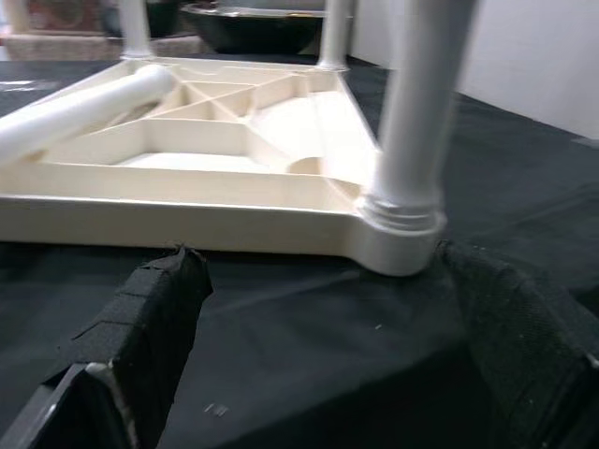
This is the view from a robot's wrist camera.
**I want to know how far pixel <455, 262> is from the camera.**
9.8 cm

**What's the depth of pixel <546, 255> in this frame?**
25.0 cm

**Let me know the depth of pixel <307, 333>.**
18.7 cm

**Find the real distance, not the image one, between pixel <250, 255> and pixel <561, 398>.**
18.5 cm

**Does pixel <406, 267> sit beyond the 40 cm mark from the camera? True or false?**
false

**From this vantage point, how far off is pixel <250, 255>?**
23.2 cm

